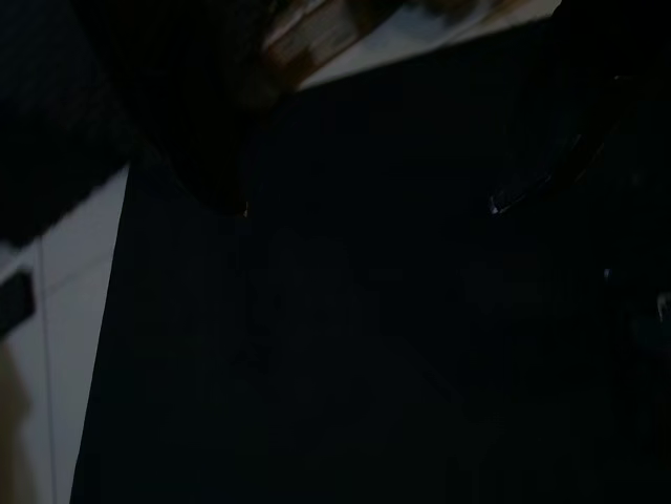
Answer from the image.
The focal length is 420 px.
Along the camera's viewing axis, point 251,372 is 71.4cm out.
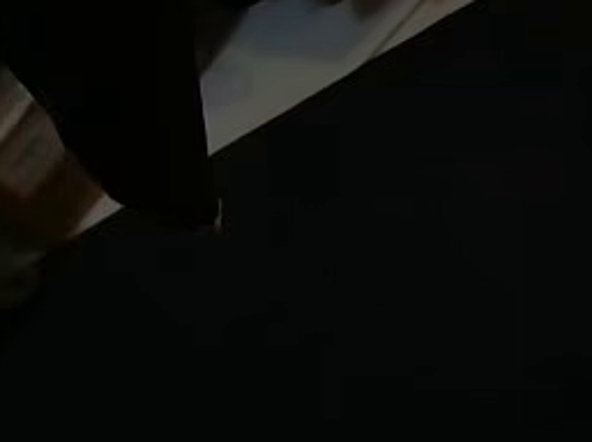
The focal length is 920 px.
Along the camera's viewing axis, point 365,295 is 70.9cm out.
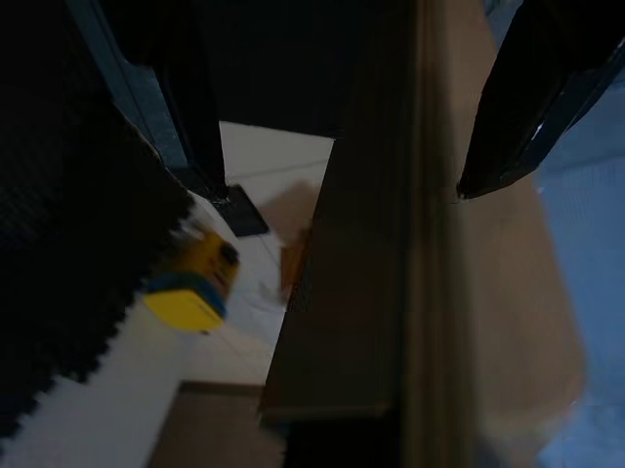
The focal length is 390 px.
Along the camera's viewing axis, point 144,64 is 6.4cm out.
